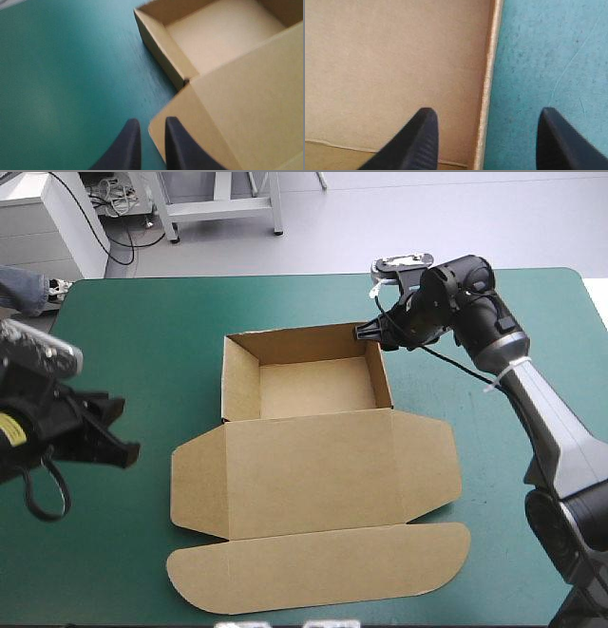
[INFO] lateral correction for the box located at (361,28): 11.1 cm to the left
[INFO] remaining TCP advance to the box located at (361,28): 20.2 cm
